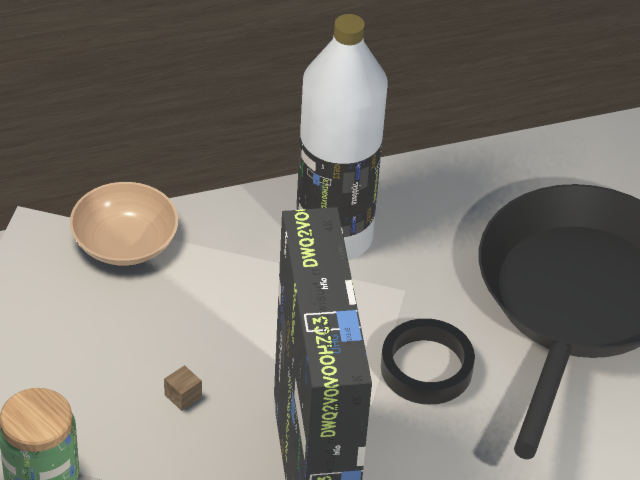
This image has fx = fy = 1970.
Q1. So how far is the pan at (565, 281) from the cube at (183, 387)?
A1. Roughly 0.45 m.

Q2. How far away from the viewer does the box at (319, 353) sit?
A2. Roughly 1.72 m.

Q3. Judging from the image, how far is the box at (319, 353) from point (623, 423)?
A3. Roughly 0.47 m.

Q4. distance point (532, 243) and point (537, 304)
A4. Roughly 0.09 m.

